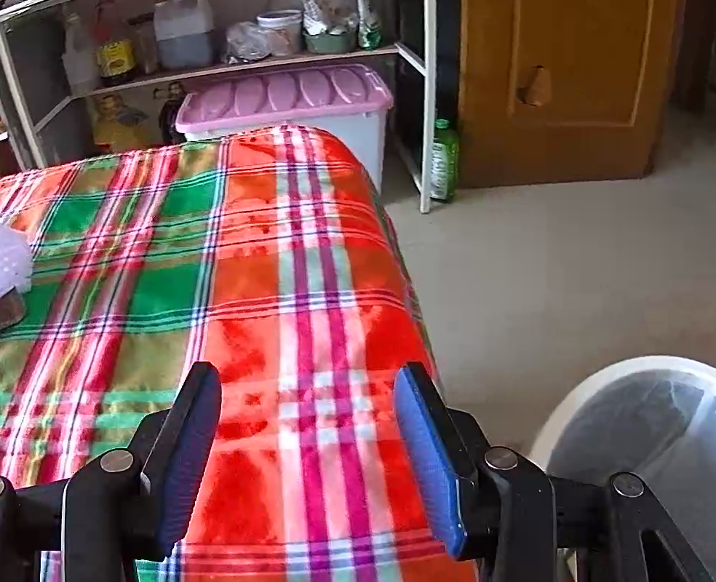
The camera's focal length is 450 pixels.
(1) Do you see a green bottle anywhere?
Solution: yep
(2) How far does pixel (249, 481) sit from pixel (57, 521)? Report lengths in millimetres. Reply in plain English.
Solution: Pixel (57, 521) and pixel (249, 481) sit about 121 mm from each other.
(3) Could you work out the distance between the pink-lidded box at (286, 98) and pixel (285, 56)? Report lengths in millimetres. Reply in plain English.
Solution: The actual distance between the pink-lidded box at (286, 98) and pixel (285, 56) is close to 186 mm.
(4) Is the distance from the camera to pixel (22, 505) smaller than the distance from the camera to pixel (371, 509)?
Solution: yep
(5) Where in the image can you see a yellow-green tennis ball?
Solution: I can't answer that: there isn't a yellow-green tennis ball in the photo.
